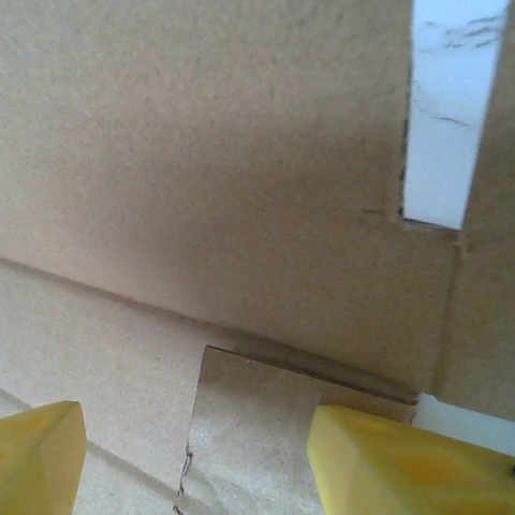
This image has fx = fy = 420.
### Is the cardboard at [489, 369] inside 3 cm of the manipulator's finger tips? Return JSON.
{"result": false}

